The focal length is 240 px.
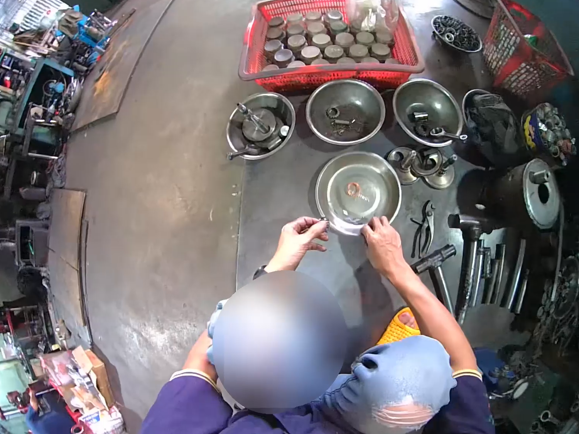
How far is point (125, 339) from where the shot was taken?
76.0 centimetres

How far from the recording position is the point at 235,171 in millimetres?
672

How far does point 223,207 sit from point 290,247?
339mm

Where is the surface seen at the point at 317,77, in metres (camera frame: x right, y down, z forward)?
(0.074, -0.362, 0.535)

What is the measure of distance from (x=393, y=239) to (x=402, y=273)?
7.4 centimetres

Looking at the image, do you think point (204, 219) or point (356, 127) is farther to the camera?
point (204, 219)

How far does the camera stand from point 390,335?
19.18 inches

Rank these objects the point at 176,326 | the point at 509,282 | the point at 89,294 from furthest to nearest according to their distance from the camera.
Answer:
the point at 89,294
the point at 176,326
the point at 509,282

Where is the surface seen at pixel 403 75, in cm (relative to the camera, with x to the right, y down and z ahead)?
(30.5, -37.6, 49.3)

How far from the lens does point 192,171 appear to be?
0.712m

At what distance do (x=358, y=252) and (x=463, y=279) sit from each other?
0.307 m

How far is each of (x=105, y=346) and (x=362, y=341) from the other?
1.213m

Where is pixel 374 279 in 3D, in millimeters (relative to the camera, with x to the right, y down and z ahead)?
(210, 154, 546)

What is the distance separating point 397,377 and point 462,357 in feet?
0.705

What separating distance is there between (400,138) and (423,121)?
8.3 centimetres

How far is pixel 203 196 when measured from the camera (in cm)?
69.7

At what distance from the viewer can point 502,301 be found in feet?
1.442

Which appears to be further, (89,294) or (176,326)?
(89,294)

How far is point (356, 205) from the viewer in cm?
56.9

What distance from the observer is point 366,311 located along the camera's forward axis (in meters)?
0.546

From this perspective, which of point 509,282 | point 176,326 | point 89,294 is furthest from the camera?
point 89,294

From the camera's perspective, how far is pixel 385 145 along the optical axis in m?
0.566
